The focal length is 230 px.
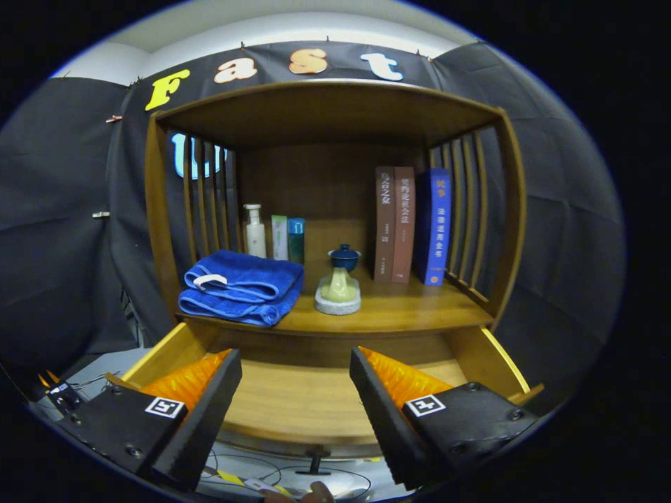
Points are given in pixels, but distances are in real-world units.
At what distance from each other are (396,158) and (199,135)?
484 millimetres

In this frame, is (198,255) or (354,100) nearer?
(354,100)

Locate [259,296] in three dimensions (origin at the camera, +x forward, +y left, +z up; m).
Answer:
(0.308, 0.107, -0.074)

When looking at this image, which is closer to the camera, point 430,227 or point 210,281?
point 210,281

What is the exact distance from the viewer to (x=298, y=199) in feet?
1.966

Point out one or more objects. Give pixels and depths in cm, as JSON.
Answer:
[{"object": "folded blue towel", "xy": [242, 286], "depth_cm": 32.2}, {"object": "drawer", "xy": [298, 398], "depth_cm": 26.5}, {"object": "countertop", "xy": [404, 311], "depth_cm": 34.6}, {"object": "small teapot", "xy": [339, 283], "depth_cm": 35.7}]

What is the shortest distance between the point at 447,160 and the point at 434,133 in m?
0.087

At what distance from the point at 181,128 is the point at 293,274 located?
1.220 ft

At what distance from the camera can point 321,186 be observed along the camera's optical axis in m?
0.588

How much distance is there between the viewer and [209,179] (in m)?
0.423

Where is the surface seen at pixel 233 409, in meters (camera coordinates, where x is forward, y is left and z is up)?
(0.226, 0.133, -0.261)

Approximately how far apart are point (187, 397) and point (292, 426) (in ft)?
0.791

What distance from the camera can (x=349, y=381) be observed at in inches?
12.06

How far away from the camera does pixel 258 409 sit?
23.4 cm

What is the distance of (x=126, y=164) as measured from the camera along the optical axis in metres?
0.745

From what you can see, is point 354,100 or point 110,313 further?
point 110,313

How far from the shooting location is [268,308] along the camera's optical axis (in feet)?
0.973

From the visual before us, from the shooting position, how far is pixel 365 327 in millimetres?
302
